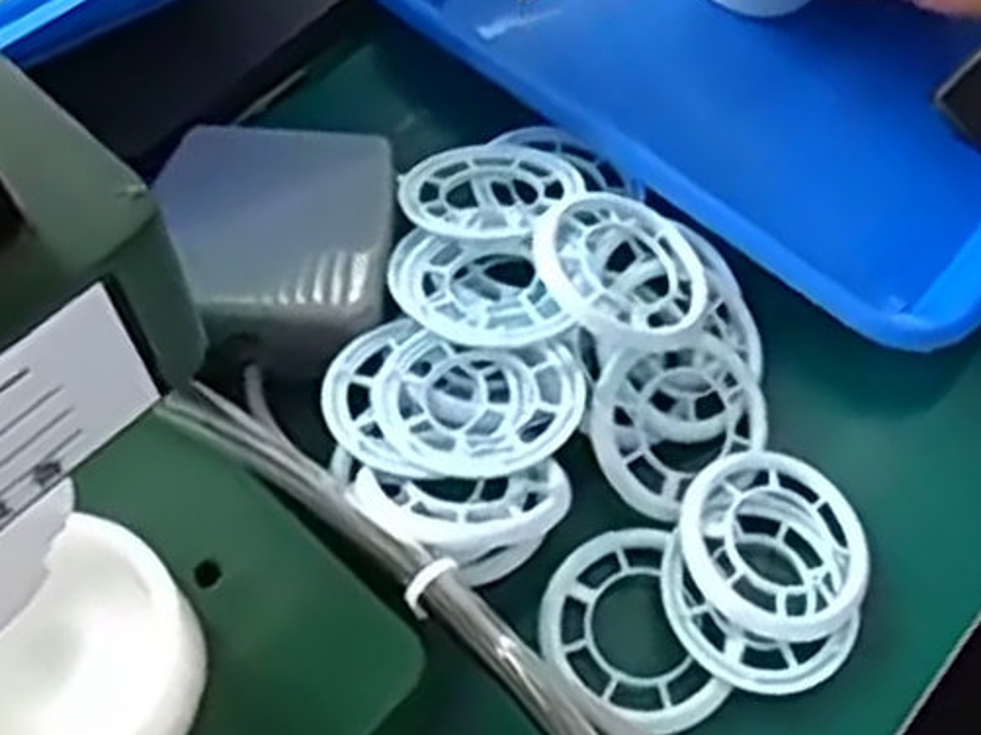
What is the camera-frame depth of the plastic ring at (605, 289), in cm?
39.2
